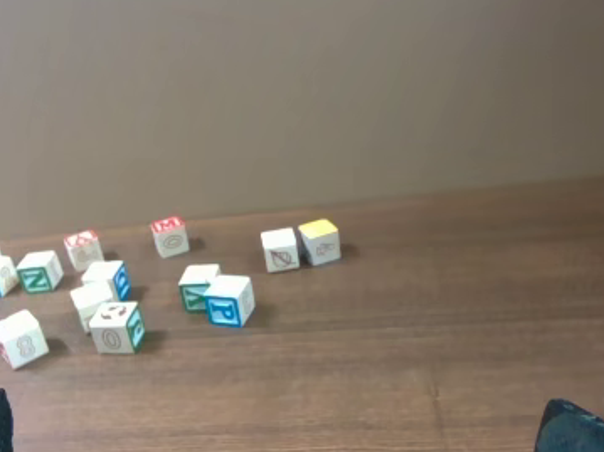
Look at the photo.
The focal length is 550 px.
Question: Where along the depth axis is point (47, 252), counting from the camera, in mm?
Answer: Roughly 530 mm.

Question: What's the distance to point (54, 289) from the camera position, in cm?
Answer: Roughly 52.3 cm.

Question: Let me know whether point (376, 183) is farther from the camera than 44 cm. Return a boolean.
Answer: True

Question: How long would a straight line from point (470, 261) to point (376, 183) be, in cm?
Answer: Roughly 17.2 cm.

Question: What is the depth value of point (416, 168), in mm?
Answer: Roughly 621 mm.

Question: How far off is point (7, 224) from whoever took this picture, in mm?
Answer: Roughly 649 mm.

